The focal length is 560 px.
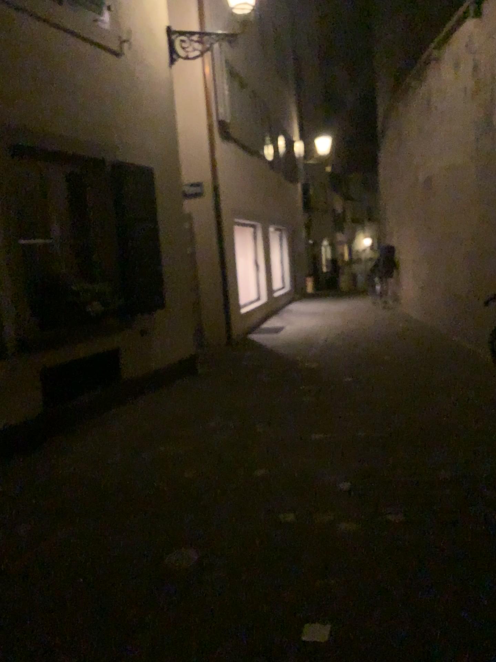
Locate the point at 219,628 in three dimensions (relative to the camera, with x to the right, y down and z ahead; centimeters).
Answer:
(-11, 125, 230)

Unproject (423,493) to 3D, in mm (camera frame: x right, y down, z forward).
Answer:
(1037, 997, 3277)

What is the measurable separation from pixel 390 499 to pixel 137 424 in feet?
8.11

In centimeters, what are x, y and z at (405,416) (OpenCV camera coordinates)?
(133, 78, 468)

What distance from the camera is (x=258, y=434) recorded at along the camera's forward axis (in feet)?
15.2

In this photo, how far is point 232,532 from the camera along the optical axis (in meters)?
3.07

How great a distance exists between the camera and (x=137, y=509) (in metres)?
3.38

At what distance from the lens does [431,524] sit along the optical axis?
2918 mm

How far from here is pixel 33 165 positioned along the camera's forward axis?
4.68m

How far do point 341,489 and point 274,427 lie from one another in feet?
4.51

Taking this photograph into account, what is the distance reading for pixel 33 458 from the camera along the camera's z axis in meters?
4.23

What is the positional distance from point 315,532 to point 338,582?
1.53 ft

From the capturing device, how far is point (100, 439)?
4.57 m

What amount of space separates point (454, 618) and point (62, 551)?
194 cm

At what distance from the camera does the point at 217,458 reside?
4.17 meters

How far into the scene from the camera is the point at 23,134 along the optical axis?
4605 mm
